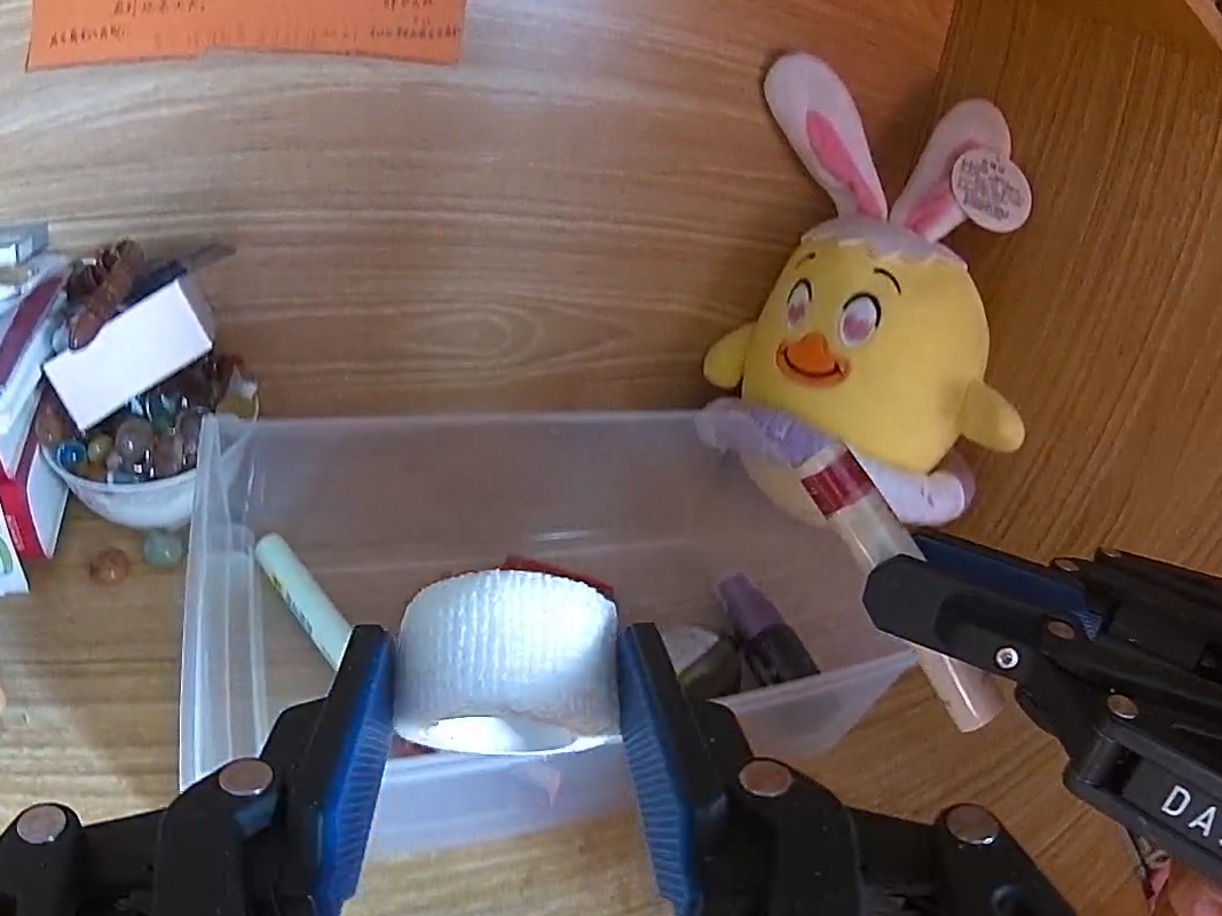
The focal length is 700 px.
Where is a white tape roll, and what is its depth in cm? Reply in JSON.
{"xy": [505, 665], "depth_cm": 10.7}
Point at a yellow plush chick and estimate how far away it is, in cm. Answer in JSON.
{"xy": [867, 339], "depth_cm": 32.7}
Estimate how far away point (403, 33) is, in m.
0.286
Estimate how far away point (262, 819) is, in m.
0.073
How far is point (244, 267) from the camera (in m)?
0.334
